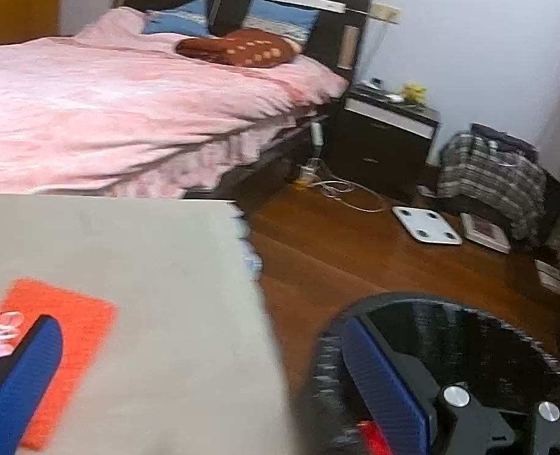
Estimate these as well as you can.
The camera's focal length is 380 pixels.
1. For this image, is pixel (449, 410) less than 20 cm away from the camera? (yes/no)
yes
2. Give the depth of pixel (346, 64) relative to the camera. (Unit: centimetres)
around 201.7 cm
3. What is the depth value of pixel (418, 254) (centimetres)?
around 150.2 cm
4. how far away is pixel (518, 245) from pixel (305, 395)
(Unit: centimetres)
around 201.1 cm
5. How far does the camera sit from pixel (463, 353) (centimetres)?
around 40.9 cm
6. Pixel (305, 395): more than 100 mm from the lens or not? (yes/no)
yes
